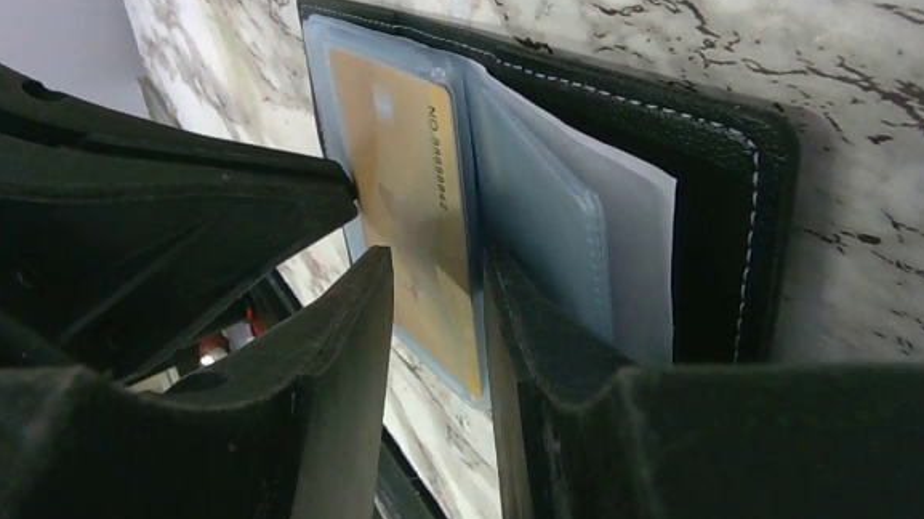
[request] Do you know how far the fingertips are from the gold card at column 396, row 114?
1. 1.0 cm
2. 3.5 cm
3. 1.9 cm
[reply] 2
